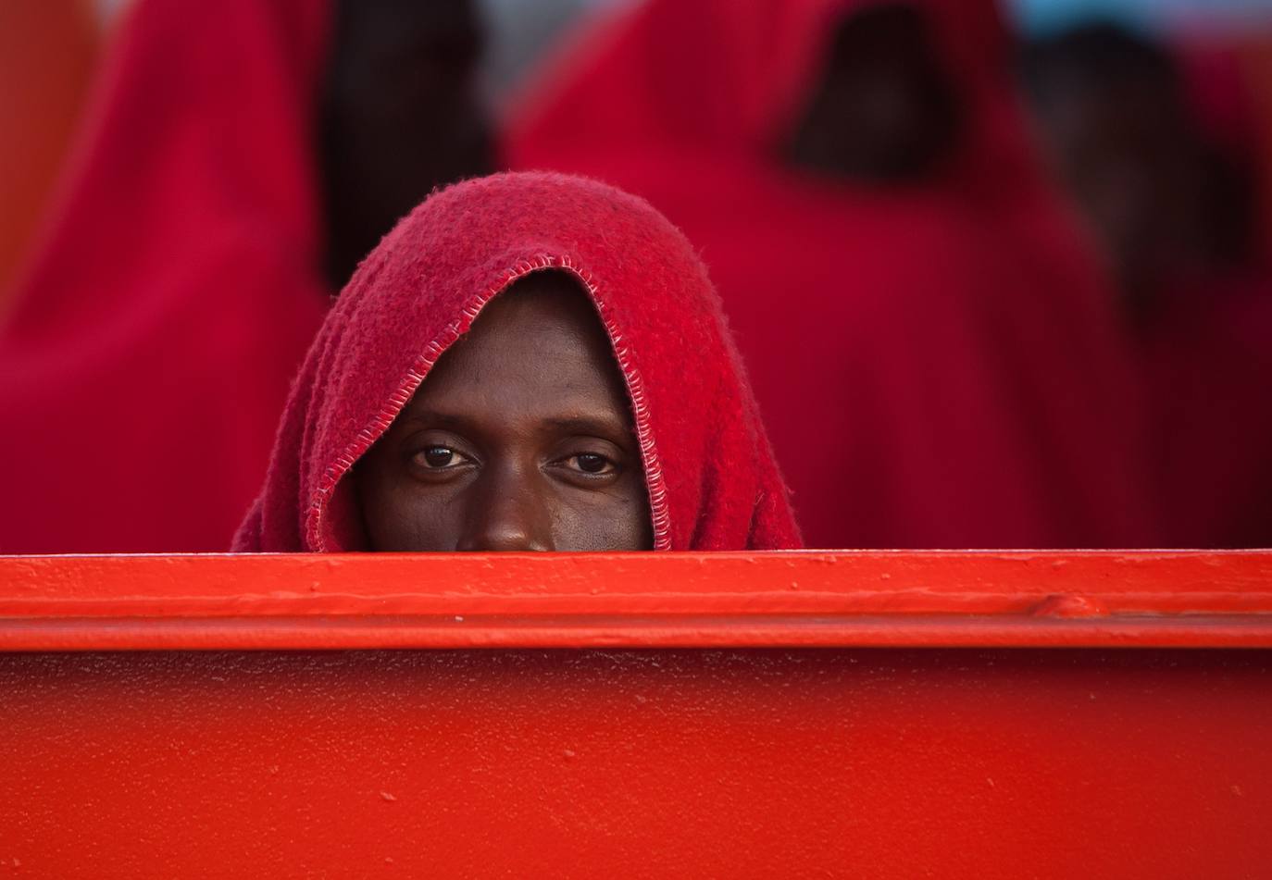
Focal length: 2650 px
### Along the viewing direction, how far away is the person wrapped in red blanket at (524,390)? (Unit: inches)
It's about 44.1 in away.

